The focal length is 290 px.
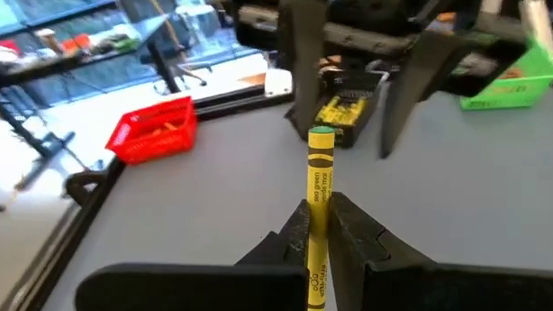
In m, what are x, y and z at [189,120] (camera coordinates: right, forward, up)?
(-0.157, 0.527, 0.063)

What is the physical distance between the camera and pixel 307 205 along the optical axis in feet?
0.303

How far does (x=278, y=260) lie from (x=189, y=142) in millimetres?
488

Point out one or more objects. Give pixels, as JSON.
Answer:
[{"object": "yellow crayon", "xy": [319, 214]}]

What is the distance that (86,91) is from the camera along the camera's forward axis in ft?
10.876

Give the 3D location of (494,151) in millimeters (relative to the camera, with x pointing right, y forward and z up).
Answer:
(275, 363, 4)

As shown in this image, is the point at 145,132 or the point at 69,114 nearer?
the point at 145,132

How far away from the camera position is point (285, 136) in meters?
0.493

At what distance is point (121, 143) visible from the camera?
50.0cm

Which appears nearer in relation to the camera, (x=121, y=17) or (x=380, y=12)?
(x=380, y=12)

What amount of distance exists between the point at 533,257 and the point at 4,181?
3.259 m

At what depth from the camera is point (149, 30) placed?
1914mm

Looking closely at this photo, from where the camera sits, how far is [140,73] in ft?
10.613

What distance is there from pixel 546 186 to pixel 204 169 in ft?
1.453

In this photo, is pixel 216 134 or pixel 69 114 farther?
pixel 69 114

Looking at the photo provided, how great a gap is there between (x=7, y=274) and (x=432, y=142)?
85.36 inches

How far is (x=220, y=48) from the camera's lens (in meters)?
2.990

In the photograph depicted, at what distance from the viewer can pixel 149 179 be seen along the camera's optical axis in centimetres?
48.9
